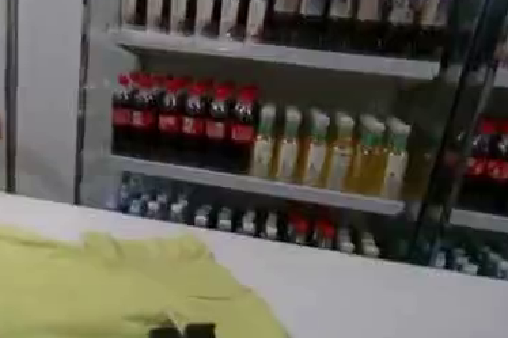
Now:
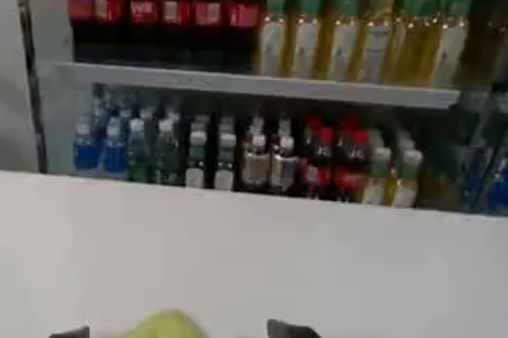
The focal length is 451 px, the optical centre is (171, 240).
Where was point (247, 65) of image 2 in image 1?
[244, 169]
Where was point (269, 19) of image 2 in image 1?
[260, 138]
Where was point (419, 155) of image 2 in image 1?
[376, 250]
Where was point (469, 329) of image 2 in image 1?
[311, 290]
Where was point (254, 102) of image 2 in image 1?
[249, 199]
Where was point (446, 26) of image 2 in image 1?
[391, 154]
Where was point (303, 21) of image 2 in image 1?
[286, 141]
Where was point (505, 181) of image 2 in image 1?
hidden
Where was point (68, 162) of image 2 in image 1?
hidden
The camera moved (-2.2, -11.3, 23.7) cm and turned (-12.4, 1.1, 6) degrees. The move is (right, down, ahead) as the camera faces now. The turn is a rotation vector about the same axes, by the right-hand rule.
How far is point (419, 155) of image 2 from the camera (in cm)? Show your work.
Same point in image 1: (376, 250)
Lens distortion: small
Without the rotation = (376, 250) rotated by (12.4, -1.1, -6) degrees = (365, 130)
Disparity in x = 365 - 419 = -54 px
Pixels from centre = 365 - 171 = 194 px
Depth = (focal length · move right - pixels from centre · move ahead) / disparity = (451 · (-2.2) - 194 · 23.7) / (-54) = (-992.2 - 4597.8) / (-54) = -5590 / (-54) = 103.5 cm
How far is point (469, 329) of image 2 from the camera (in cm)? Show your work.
Same point in image 1: (311, 290)
Lens distortion: small
Without the rotation = (311, 290) rotated by (12.4, -1.1, -6) degrees = (301, 178)
Disparity in x = 301 - 469 = -168 px
Pixels from centre = 301 - 171 = 130 px
Depth = (focal length · move right - pixels from centre · move ahead) / disparity = (451 · (-2.2) - 130 · 23.7) / (-168) = (-992.2 - 3081) / (-168) = -4073.2 / (-168) = 24.2 cm
